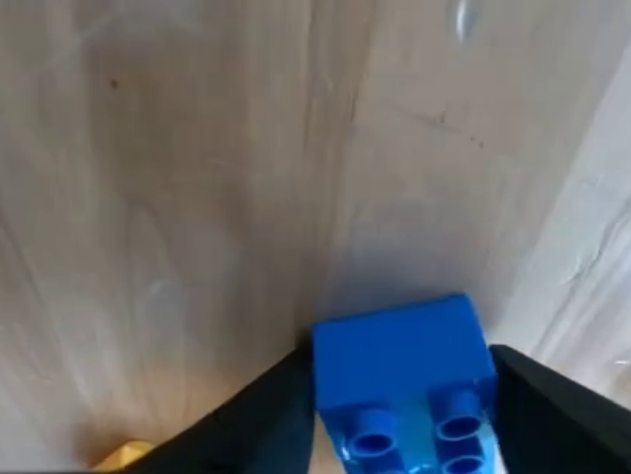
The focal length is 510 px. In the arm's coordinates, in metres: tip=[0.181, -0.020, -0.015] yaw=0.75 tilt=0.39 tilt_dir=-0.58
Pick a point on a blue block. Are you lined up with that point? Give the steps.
Blue block: pixel (405, 387)
Going straight down, the gripper lands at: (406, 364)
Gap right in the picture ≈ -0.004 m
Gap up in the picture ≈ 0.016 m, after correcting for the viewing angle (in raw pixels, the point is below the landing spot)
Picture right, in the arm's axes = (cos(yaw), sin(yaw)) = (cos(0.75), sin(0.75)) = (0.732, 0.682)
Picture up, in the arm's axes = (-sin(yaw), cos(yaw)) = (-0.682, 0.732)
Move = gap right · picture right + gap up · picture up = -0.004 · (0.732, 0.682) + 0.016 · (-0.682, 0.732) = (-0.014, 0.009) m
Target = tip + move = (0.181, -0.020) + (-0.014, 0.009) = (0.167, -0.011) m
Distance to move = √((-0.014)² + 0.009²) = 0.017 m
Lined up (within 0.02 m)? 0.017 < 0.02, so yes
